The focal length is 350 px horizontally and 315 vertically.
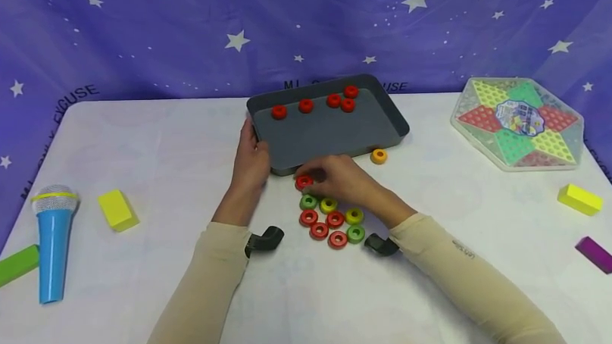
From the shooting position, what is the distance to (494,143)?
2.075 ft

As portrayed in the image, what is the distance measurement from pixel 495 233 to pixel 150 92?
0.687 metres

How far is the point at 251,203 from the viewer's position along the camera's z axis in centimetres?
53.1

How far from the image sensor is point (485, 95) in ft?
2.271

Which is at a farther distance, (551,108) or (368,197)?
(551,108)

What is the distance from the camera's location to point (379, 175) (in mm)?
613

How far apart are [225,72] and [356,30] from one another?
0.861ft

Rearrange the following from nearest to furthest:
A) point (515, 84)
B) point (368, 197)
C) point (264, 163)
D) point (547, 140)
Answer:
point (368, 197), point (264, 163), point (547, 140), point (515, 84)

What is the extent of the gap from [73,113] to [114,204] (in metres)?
0.256

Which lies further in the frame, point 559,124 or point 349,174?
point 559,124

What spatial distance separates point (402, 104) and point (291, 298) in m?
0.461

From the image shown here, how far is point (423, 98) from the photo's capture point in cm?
71.1

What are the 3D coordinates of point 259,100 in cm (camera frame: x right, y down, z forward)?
(-8.6, -14.8, 65.2)

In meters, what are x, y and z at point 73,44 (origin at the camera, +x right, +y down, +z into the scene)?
(-0.381, -0.235, 0.604)

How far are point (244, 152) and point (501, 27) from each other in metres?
0.515

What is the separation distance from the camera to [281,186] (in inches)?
23.28

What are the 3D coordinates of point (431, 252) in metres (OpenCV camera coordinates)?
(0.158, 0.113, 0.435)

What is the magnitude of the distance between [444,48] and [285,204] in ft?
1.445

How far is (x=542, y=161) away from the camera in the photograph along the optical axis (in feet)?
1.994

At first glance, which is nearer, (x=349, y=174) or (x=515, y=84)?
(x=349, y=174)

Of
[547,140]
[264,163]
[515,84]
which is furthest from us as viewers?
[515,84]

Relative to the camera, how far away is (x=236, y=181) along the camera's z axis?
1.687 feet

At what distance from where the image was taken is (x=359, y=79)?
0.688 meters
